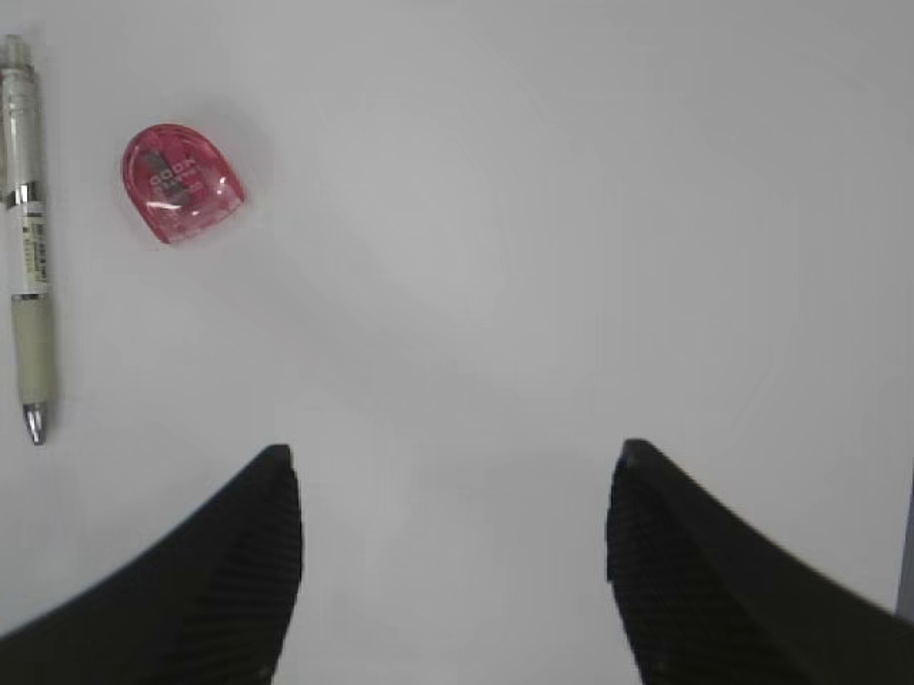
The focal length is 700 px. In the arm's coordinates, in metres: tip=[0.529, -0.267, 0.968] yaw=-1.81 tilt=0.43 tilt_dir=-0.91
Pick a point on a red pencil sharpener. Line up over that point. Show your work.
Red pencil sharpener: at (180, 186)
Going straight down, the gripper lands at: (326, 335)
Gap right in the image ≈ -0.053 m
Gap up in the image ≈ 0.060 m
Image right, in the arm's axes = (cos(yaw), sin(yaw)) = (cos(-1.81), sin(-1.81)) = (-0.237, -0.972)
Image up, in the arm's axes = (-sin(yaw), cos(yaw)) = (0.972, -0.237)
Move = gap right × image right + gap up × image up = -0.053 × (-0.237, -0.972) + 0.060 × (0.972, -0.237) = (0.071, 0.037) m
Goal = tip + move = (0.529, -0.267) + (0.071, 0.037) = (0.600, -0.230) m
Distance to move = √(0.071² + 0.037²) = 0.080 m
Lined up to begin with (within 0.02 m)? 0.080 ≥ 0.02, so no
